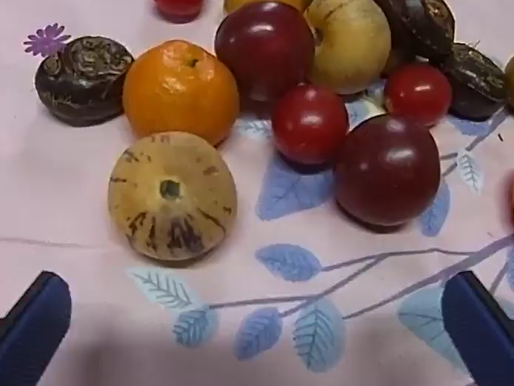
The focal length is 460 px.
With the speckled tan fruit at (x=170, y=193) as the goal, is the required motion of the red tomato at (x=310, y=119) to the left or to the right in the image?
Answer:
Left.
Is the speckled tan fruit at (x=170, y=193) narrow enough to grasp if the fingers open to 2 cm? Reply YES or NO.
Answer:
NO.
Toward the red tomato at (x=310, y=119), does the speckled tan fruit at (x=170, y=193) need to move up or down in the image?
Answer:
Up.
